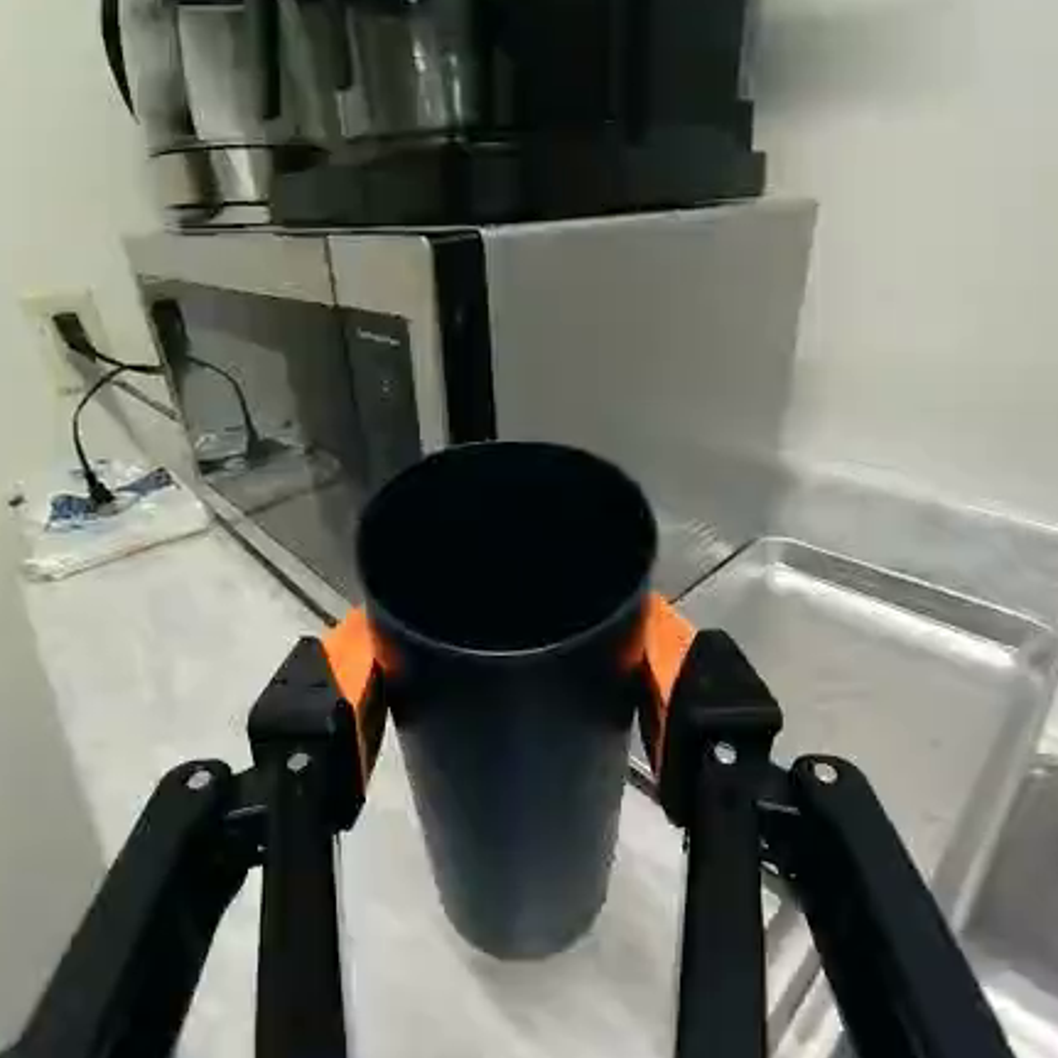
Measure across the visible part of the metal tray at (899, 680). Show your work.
Real span ≈ 26.1 cm
Endpoints: (751, 546), (1015, 785)
Span in the image = √((1015 − 751)² + (785 − 546)²) = 356 px
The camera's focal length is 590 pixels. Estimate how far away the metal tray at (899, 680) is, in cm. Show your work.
Distance = focal length × real span ÷ span in the image = 590 × 26.1 ÷ 356 = 43.3 cm
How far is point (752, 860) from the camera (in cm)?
10.2
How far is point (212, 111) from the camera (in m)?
0.48
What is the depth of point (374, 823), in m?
0.36
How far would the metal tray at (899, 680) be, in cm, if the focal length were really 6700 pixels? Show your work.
Distance = focal length × real span ÷ span in the image = 6700 × 26.1 ÷ 356 = 491.2 cm
